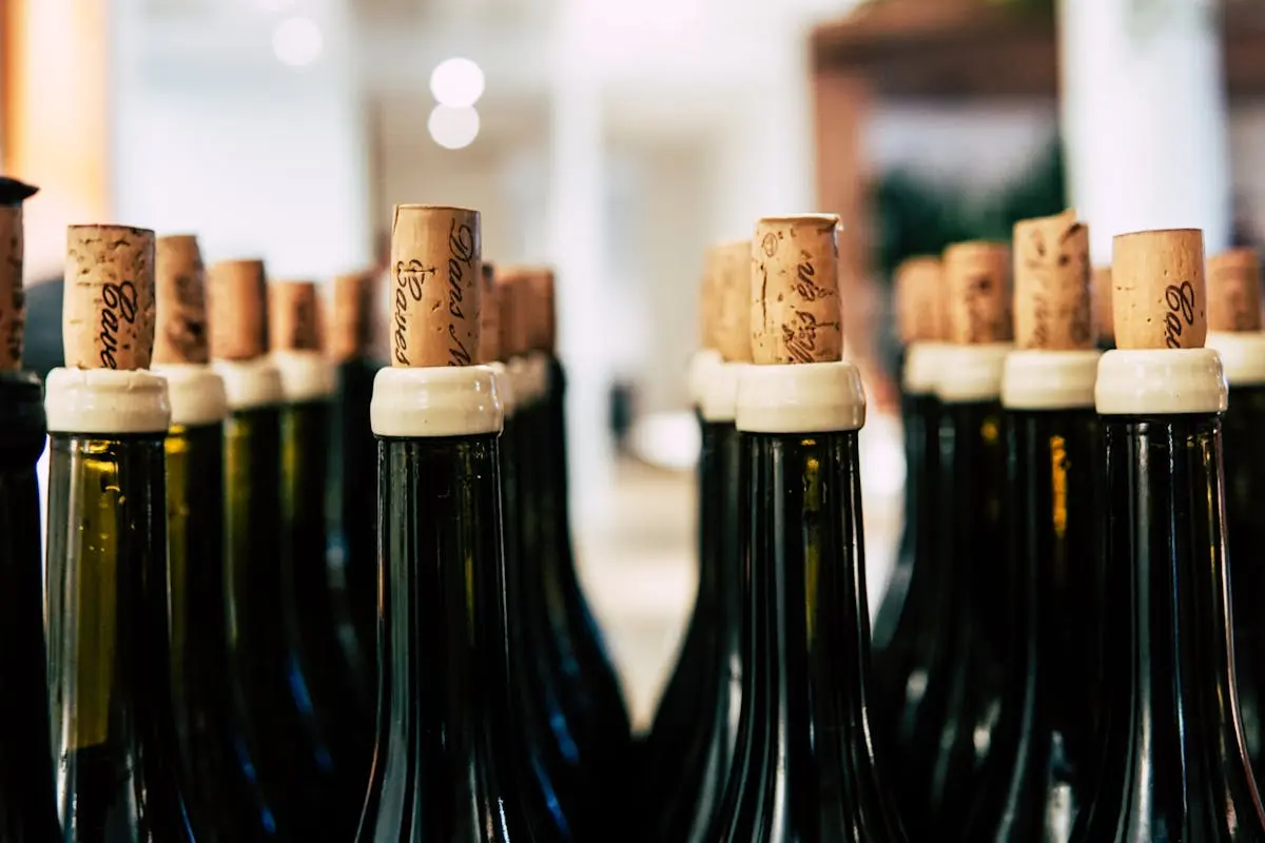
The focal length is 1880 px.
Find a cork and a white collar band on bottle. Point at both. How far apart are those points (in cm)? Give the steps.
Cork: pixel (434, 286), depth ≈ 44.9 cm
White collar band on bottle: pixel (435, 403), depth ≈ 44.2 cm
Offset across the image ≈ 2.8 cm
Depth offset = 44.9 − 44.2 = 0.7 cm
Total distance = √(offset across the image² + depth offset²) = √(2.8² + 0.7²) = 2.9 cm
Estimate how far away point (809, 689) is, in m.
0.48
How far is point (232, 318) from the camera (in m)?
0.57
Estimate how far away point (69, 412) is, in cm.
45.1
